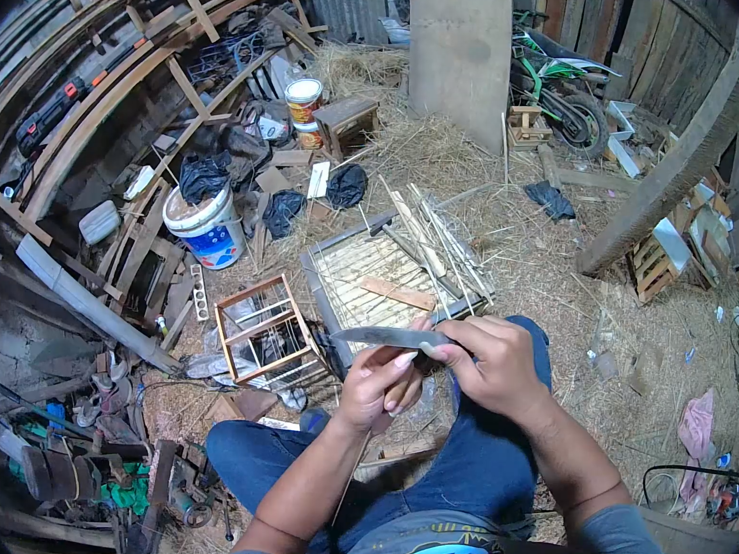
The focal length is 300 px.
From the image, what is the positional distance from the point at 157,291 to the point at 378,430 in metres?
1.252

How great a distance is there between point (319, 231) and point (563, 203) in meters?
1.060

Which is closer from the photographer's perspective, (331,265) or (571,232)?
(331,265)

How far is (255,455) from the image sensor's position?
0.438 metres

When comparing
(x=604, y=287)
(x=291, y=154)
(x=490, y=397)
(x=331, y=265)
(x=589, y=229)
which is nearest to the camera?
(x=490, y=397)

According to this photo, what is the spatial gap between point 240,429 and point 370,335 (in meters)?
0.419

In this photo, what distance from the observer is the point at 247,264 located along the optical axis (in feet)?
4.035

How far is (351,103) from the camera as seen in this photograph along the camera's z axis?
1211mm

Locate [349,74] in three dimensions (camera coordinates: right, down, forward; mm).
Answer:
(-132, -1313, 1588)

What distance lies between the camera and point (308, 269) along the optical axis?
0.761m

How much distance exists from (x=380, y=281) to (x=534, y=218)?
0.810 metres

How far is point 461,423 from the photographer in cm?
46.0

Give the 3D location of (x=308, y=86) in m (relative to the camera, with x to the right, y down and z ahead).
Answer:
(-0.301, -0.933, 1.204)

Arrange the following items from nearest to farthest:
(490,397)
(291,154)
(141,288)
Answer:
1. (490,397)
2. (141,288)
3. (291,154)

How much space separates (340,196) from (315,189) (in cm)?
15.9

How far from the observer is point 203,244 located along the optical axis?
3.399 feet

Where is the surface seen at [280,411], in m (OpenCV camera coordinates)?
(-0.313, 0.471, 0.928)

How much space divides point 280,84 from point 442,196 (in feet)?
4.264

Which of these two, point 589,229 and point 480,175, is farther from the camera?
point 480,175

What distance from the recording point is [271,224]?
1.246m

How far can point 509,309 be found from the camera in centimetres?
96.8

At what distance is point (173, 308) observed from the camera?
1146 millimetres

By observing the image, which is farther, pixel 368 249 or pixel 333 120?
pixel 333 120
